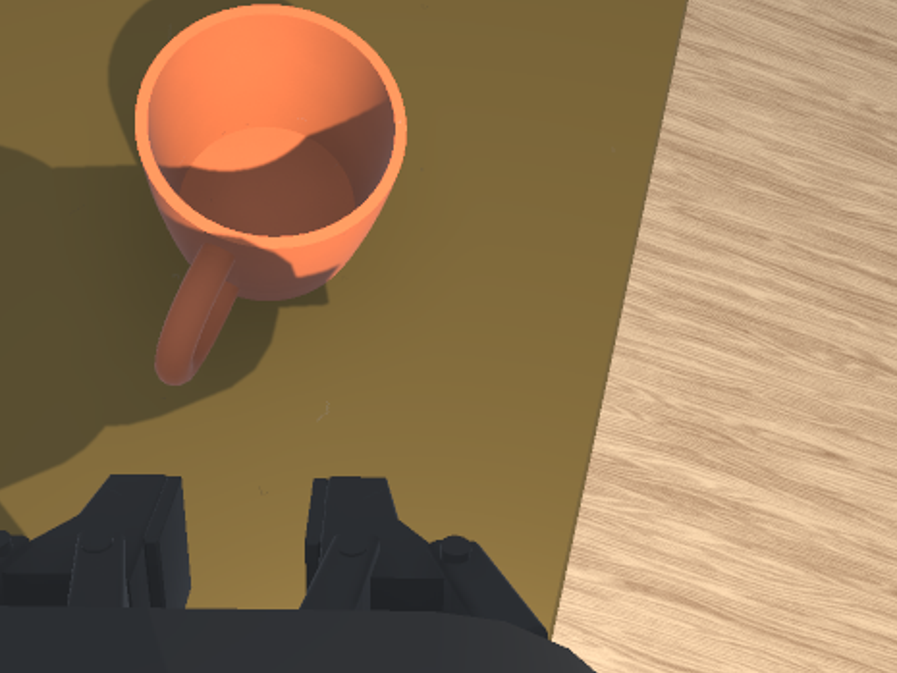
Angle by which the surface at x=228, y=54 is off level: 88°
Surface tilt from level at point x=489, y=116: 0°
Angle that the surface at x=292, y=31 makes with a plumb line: 1°
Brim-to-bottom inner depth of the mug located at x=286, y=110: 6 cm
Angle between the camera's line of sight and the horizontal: 71°
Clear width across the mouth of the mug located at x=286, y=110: 7 cm
